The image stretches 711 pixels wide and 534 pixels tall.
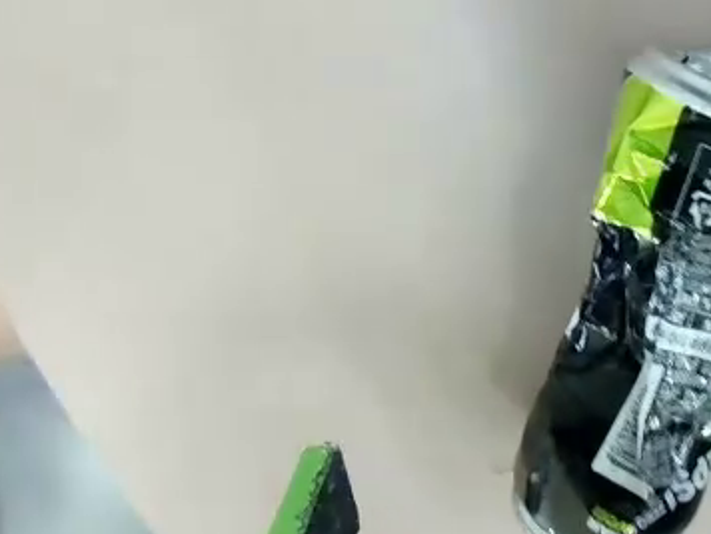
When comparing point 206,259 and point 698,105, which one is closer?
point 698,105

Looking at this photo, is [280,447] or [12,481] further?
[12,481]

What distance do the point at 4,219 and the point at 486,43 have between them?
0.685ft

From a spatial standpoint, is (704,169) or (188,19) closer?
(704,169)

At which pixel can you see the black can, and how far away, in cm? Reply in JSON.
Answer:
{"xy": [688, 329], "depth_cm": 14.8}

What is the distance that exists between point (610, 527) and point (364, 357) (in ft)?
0.331

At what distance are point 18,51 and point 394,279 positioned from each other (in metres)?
0.162

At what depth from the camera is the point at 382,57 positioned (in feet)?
0.639

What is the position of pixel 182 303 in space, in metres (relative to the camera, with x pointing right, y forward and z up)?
(-0.063, 0.258, -0.013)

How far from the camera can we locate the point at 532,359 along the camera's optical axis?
0.709ft

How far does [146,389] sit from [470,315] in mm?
143

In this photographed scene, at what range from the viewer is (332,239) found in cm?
22.4

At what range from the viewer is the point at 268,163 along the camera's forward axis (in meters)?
0.222

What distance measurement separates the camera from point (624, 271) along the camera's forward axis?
152 mm

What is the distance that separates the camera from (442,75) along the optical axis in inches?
7.52

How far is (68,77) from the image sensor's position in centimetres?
23.7

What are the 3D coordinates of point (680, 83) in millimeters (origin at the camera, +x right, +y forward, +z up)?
(63, 129, 36)

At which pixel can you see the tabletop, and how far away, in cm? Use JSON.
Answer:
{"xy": [280, 69], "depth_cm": 20.7}

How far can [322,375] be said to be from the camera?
9.79 inches
